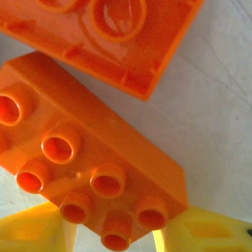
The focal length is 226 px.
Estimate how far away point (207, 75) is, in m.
0.064
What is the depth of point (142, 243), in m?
0.102
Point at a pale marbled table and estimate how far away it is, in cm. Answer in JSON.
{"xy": [250, 127], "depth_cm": 6.9}
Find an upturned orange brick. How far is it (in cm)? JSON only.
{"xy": [101, 18], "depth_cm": 5.2}
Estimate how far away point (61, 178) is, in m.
0.066
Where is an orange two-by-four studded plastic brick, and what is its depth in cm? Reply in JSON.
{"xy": [84, 161], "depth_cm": 6.2}
